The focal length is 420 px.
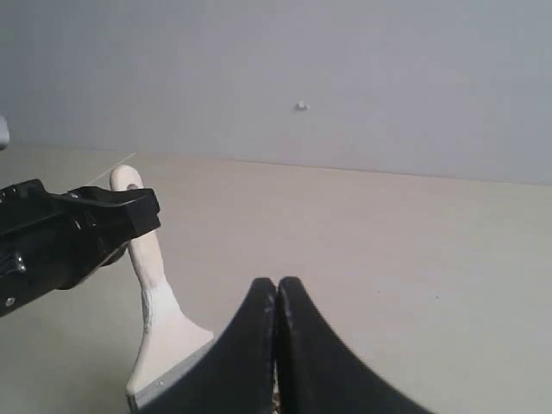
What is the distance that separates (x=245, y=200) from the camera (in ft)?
2.430

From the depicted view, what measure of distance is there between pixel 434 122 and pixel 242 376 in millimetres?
630

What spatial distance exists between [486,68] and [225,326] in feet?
1.539

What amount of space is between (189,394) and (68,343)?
55.7 cm

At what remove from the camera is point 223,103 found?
0.798 meters

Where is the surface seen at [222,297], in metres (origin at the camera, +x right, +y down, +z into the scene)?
(-0.067, 0.140, 0.553)

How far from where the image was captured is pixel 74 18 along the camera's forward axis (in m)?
0.839

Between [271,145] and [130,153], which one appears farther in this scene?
[130,153]

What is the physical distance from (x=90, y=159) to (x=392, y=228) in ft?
2.459

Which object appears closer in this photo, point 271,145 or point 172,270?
point 172,270

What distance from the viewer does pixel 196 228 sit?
27.48 inches

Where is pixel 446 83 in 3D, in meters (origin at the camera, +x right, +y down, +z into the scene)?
(0.239, -0.148, 0.597)

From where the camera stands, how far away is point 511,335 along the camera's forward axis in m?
0.427

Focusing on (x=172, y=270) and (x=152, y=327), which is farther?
(x=172, y=270)

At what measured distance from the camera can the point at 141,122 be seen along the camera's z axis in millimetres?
926

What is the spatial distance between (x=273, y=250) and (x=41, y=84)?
0.747m

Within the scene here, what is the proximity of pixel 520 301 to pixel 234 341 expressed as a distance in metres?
0.472

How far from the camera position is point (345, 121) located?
0.704 metres

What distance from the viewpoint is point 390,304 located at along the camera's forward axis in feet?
1.612

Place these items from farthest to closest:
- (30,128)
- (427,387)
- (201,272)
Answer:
1. (30,128)
2. (201,272)
3. (427,387)

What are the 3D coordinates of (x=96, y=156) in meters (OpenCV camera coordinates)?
(-0.432, -0.079, 1.033)

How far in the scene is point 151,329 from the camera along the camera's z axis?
0.269m

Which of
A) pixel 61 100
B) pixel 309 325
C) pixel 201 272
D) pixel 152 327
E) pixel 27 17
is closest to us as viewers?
pixel 309 325
